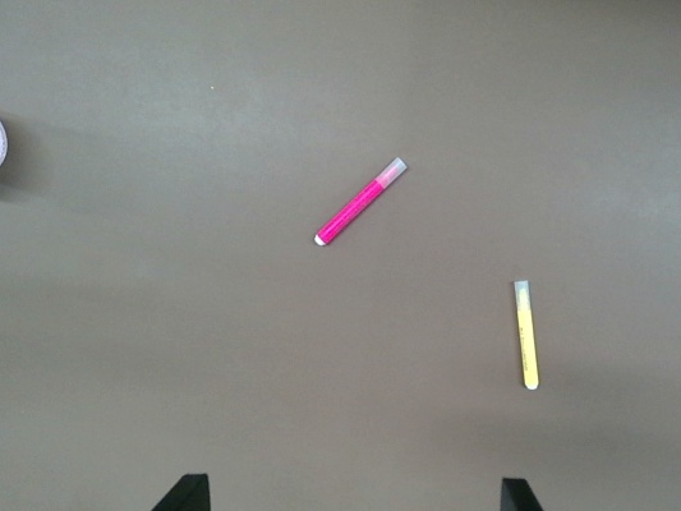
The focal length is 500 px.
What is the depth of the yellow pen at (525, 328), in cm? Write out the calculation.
Real size ≈ 13.1 cm
Edge pixels: (521, 281), (532, 388)
Size in the image = sqrt((532 - 521)^2 + (388 - 281)^2) = 108 px
Distance from the camera = focal length * real size / size in the image = 500 * 13.1 / 108 = 60.6 cm
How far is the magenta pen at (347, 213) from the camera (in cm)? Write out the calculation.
Real size ≈ 13.7 cm
Edge pixels: (316, 243), (403, 161)
Size in the image = sqrt((403 - 316)^2 + (243 - 161)^2) = 120 px
Distance from the camera = focal length * real size / size in the image = 500 * 13.7 / 120 = 57.1 cm
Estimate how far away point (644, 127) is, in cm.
55.2
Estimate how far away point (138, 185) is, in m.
0.57
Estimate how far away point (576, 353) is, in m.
0.60
